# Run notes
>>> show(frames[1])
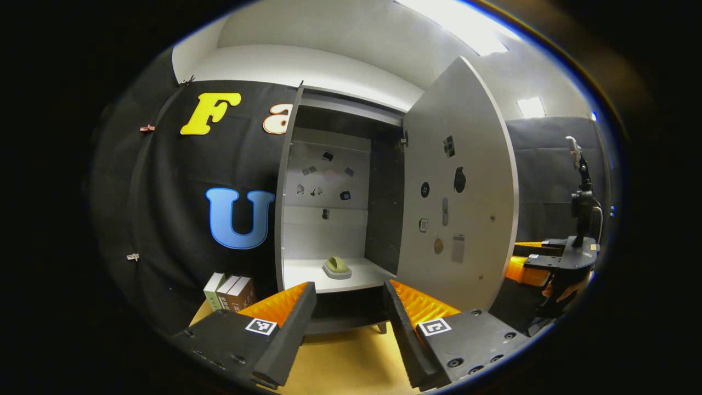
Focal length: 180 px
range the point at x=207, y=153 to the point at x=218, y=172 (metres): 0.137
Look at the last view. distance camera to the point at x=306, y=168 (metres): 0.677
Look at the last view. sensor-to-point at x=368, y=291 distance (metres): 0.514
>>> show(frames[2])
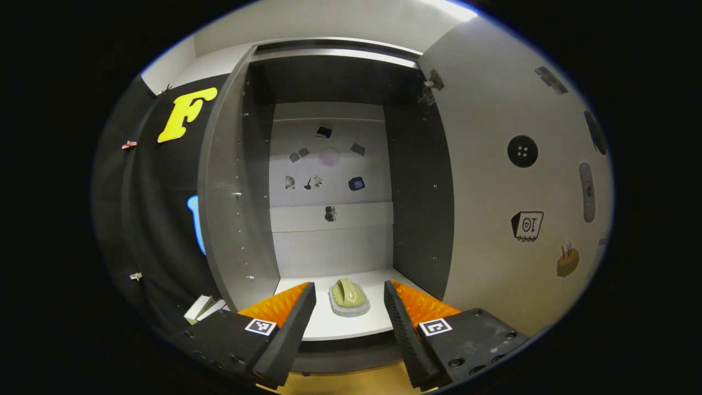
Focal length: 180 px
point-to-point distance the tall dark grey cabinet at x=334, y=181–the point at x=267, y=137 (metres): 0.161
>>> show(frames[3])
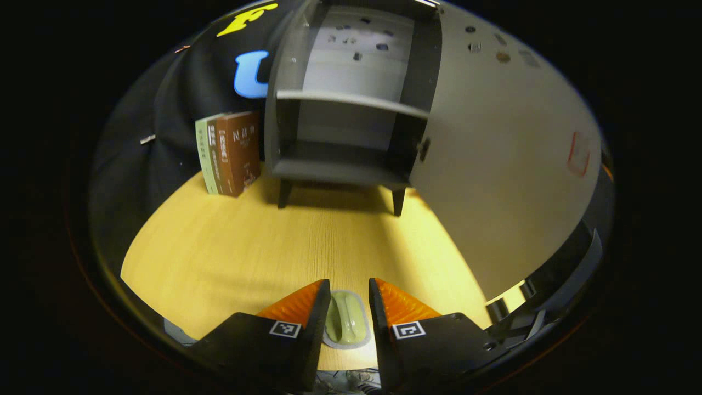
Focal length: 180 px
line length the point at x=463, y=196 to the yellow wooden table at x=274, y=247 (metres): 0.245
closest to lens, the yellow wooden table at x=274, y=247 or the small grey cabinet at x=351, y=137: yellow wooden table
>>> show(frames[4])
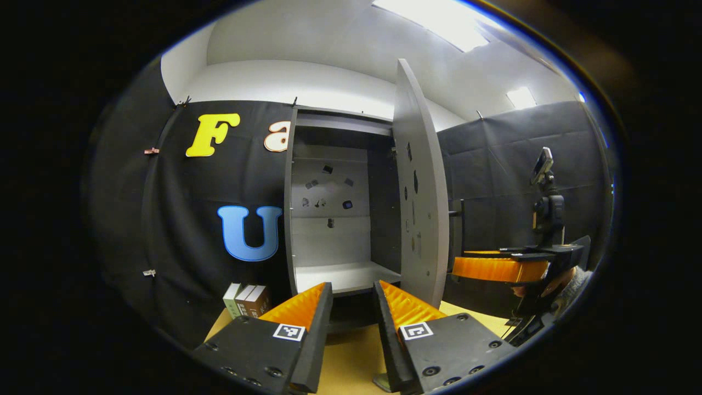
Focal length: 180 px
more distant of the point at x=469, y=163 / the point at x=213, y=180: point at x=469, y=163
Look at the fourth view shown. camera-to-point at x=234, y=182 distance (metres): 0.535
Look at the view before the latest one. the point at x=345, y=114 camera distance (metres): 0.346
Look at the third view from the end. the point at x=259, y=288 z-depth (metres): 0.185
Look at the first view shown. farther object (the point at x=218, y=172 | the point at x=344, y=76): point at x=344, y=76
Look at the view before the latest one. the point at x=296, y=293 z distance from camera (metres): 0.102
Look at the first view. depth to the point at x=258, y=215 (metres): 0.778
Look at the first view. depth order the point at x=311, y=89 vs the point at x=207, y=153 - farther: point at x=207, y=153
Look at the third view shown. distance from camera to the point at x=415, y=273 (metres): 0.221
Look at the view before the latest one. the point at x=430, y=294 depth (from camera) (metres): 0.191
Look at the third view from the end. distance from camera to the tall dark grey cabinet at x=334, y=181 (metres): 0.328
